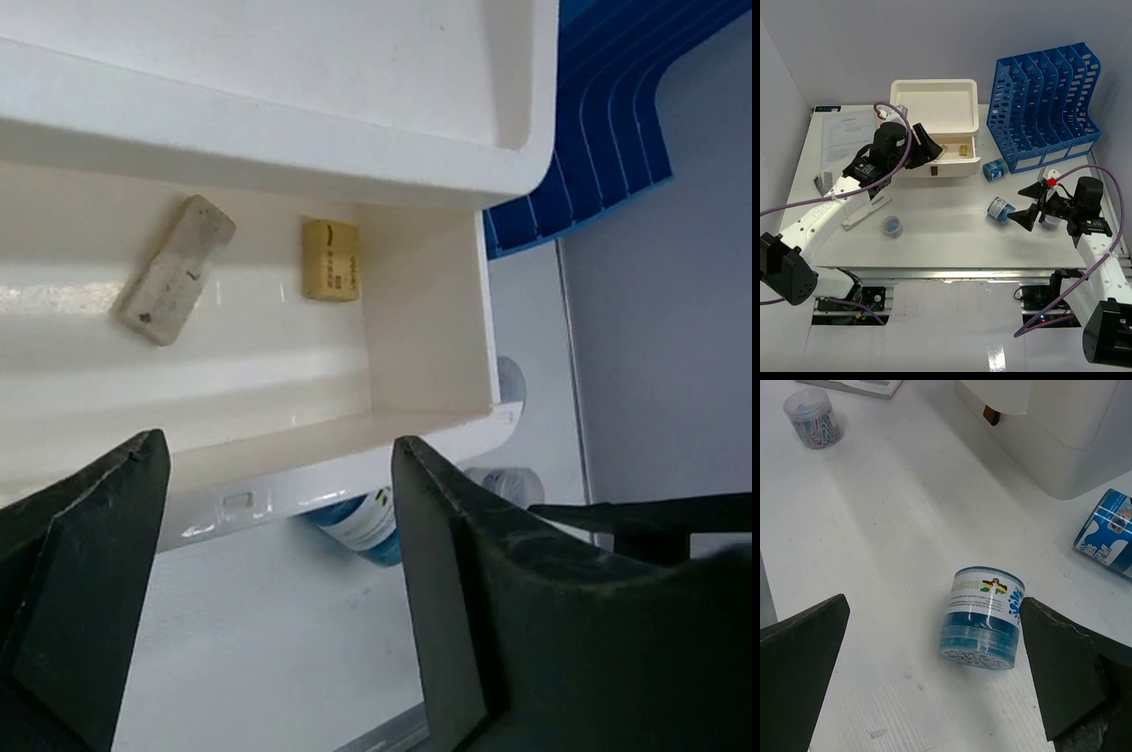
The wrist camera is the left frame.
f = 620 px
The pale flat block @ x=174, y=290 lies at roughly 9 inches from the camera.
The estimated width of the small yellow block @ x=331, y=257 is 1 inch.
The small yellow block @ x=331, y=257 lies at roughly 10 inches from the camera.
